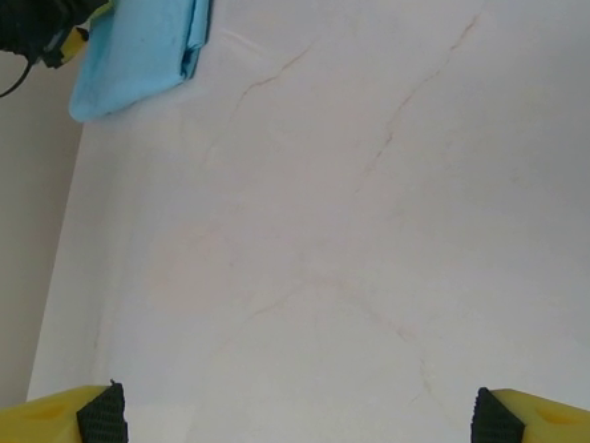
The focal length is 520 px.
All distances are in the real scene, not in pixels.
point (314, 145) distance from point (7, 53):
62 cm
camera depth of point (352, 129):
29 cm
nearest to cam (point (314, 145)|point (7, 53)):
Point (314, 145)
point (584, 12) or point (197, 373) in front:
Point (584, 12)
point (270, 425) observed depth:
29 cm
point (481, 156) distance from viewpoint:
22 cm
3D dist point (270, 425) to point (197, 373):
9 cm
